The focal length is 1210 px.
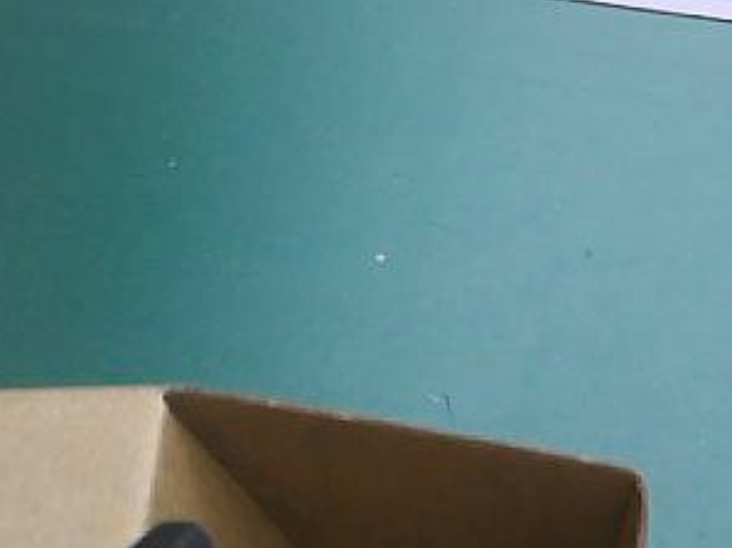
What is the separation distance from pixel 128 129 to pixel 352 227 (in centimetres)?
11.0

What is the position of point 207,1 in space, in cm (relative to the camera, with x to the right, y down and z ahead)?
(-7.2, -12.6, 57.6)

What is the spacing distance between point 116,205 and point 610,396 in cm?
21.9

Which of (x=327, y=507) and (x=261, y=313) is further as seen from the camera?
(x=261, y=313)

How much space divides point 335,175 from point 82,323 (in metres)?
0.12

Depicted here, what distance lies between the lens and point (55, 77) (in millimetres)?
557

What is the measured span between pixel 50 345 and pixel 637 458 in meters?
0.23

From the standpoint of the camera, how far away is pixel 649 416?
454 millimetres

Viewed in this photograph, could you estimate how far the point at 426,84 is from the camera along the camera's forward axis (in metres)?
0.54

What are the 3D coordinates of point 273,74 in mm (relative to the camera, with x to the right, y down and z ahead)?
(-41, -89, 551)

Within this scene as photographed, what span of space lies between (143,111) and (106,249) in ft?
0.23

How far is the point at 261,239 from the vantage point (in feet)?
1.66

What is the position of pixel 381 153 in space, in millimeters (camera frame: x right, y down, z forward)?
(7, -52, 525)

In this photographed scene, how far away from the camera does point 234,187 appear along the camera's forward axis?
0.52 m

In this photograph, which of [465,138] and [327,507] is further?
[465,138]

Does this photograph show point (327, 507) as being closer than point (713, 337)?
Yes

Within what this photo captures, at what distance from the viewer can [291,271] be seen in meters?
0.50

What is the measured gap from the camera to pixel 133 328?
1.598 feet

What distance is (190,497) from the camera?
28.2 centimetres

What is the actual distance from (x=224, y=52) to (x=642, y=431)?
0.838ft

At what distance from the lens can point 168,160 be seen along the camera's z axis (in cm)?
52.9
